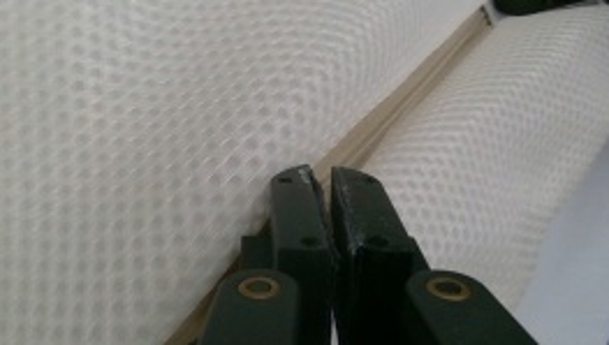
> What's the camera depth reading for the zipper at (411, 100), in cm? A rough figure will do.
19 centimeters
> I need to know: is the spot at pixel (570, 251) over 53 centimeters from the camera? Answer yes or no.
no
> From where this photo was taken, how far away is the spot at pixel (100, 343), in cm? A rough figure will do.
9 centimeters
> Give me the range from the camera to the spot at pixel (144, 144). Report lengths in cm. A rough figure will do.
13 centimeters
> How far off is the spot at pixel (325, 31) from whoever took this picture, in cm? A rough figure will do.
16 centimeters
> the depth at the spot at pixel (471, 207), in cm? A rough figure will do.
15 centimeters
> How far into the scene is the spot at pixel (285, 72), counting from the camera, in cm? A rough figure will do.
15 centimeters
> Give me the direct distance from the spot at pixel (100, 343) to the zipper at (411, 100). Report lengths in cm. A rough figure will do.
13 centimeters
